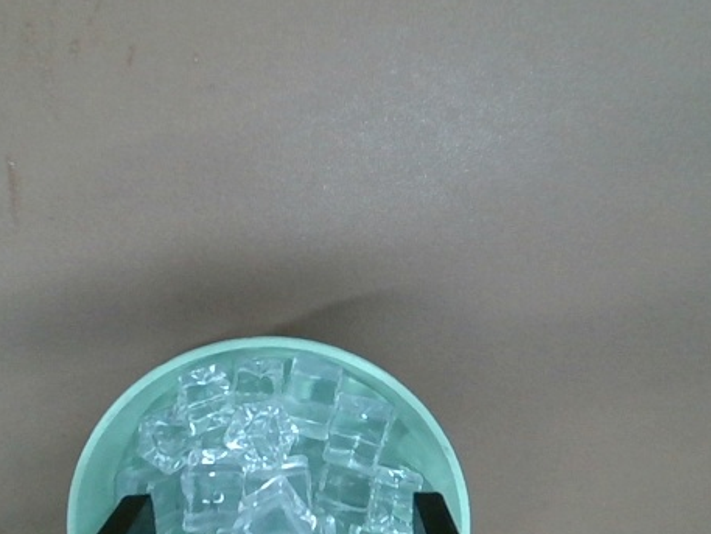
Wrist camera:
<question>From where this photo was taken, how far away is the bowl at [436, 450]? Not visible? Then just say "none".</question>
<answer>20.6cm</answer>
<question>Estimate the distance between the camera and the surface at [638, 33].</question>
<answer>24.3cm</answer>
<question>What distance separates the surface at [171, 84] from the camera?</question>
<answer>23.3cm</answer>
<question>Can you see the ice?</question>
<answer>yep</answer>
